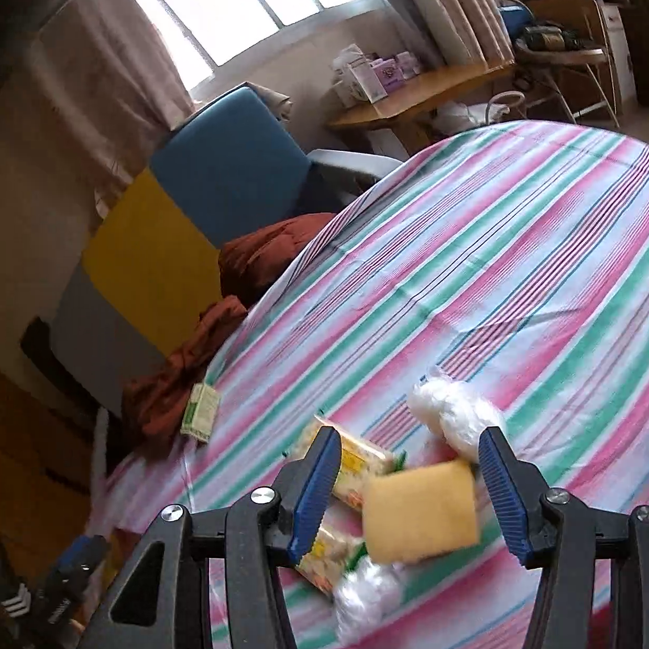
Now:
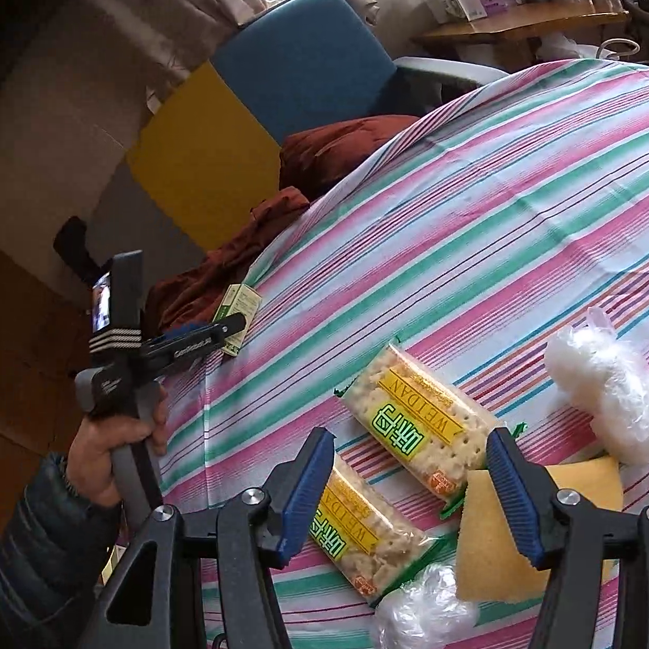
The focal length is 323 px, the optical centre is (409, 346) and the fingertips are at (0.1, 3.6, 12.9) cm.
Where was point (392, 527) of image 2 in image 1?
[332, 536]
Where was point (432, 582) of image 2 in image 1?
[362, 567]
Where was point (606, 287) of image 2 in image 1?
[461, 344]
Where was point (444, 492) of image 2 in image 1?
[359, 505]
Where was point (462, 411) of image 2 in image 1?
[364, 451]
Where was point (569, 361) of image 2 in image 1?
[418, 405]
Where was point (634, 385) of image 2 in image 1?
[462, 411]
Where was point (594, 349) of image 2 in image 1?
[432, 392]
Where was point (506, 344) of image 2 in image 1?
[393, 401]
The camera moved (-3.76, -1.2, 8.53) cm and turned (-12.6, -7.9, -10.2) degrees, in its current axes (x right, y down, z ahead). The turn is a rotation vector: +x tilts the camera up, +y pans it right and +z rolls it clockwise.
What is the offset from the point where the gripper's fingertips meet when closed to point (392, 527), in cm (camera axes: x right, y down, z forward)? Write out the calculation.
Same point in image 1: (332, 536)
Lens distortion: too large to triangulate
Estimated depth: about 14.9 cm
Right of the camera: about -0.9 cm
Down from the camera: about 9.4 cm
Offset = (right, down, depth) - fingertips = (-0.9, 9.4, 14.9) - (0.1, 3.6, 12.9) = (-1.0, 5.8, 2.0) cm
Between the fingers? no
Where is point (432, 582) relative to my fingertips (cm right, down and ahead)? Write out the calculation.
Same point in image 1: (362, 567)
Lens distortion: large, but it has little effect on this depth
With the camera's turn undone = (362, 567) rotated by (12.6, 7.9, 10.2) degrees = (382, 467)
Disparity in y = 467 - 582 = -115 px
Pixels from centre = 467 - 346 = 121 px
Depth = (focal length * move down - pixels from centre * move ahead) / disparity = (323 * (-1.2) - 121 * 8.53) / (-115) = (-387.6 - 1032.13) / (-115) = -1419.73 / (-115) = 12.3 cm
Right of the camera: about 1.1 cm
Down from the camera: about 11.2 cm
Offset = (right, down, depth) - fingertips = (1.1, 11.2, 12.3) - (0.1, 3.6, 12.9) = (1.0, 7.6, -0.6) cm
Between the fingers? no
